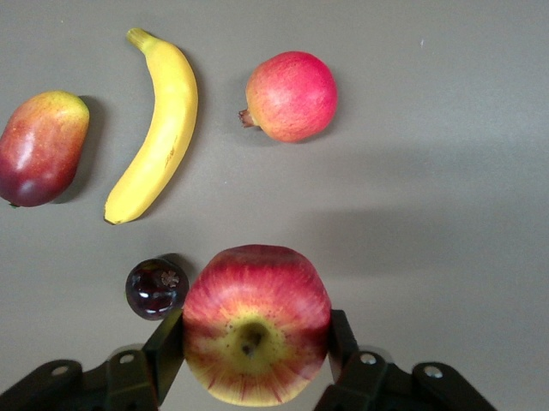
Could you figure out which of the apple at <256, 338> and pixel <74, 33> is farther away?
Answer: pixel <74, 33>
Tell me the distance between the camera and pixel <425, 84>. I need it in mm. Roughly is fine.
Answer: about 318mm
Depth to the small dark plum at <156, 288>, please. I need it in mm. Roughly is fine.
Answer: about 314mm
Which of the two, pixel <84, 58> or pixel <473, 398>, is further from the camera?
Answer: pixel <84, 58>
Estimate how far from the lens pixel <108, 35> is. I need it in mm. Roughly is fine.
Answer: about 328mm
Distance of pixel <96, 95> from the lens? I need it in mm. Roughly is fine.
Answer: about 338mm
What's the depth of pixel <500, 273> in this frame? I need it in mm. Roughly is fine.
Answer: about 344mm
